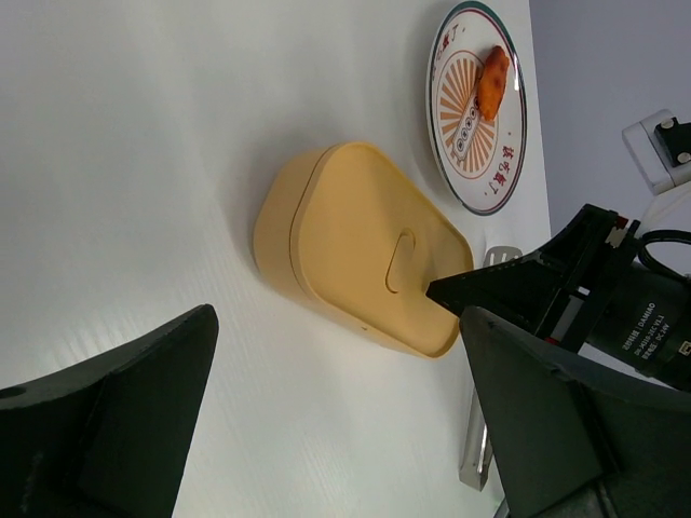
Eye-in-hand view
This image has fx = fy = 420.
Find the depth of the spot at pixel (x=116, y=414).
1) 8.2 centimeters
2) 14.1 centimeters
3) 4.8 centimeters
1
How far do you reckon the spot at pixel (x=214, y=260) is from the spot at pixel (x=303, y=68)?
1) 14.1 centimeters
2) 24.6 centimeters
1
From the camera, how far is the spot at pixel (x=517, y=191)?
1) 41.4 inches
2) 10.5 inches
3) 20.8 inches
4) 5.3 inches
3
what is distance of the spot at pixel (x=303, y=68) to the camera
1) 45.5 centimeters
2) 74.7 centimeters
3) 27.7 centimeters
3
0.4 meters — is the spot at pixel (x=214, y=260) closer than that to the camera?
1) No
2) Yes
2
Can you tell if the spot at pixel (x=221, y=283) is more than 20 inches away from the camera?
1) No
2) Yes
1
